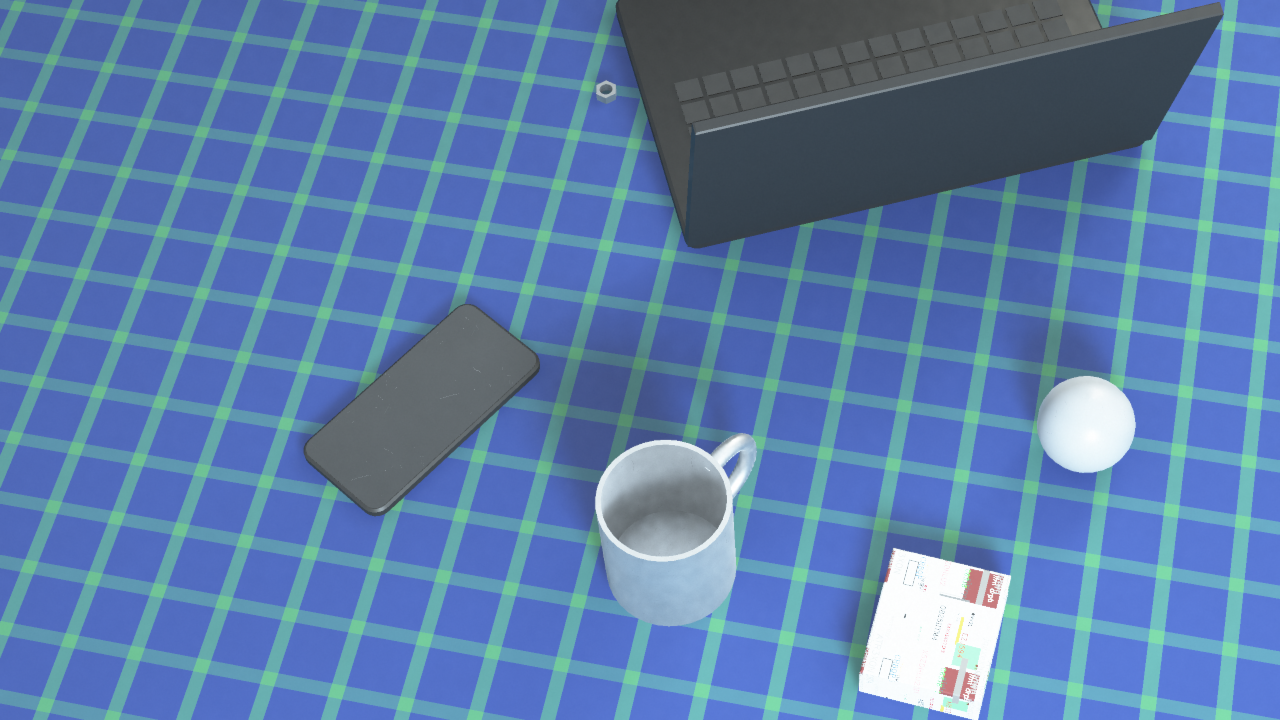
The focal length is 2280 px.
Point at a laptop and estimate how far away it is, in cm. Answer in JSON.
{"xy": [893, 115], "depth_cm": 131.4}
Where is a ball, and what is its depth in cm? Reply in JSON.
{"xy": [1086, 424], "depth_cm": 131.3}
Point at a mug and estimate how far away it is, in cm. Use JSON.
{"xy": [671, 520], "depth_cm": 135.2}
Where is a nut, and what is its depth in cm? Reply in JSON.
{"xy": [606, 87], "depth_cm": 152.5}
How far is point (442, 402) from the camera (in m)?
1.399
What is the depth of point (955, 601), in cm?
128.7
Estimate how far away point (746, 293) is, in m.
1.437
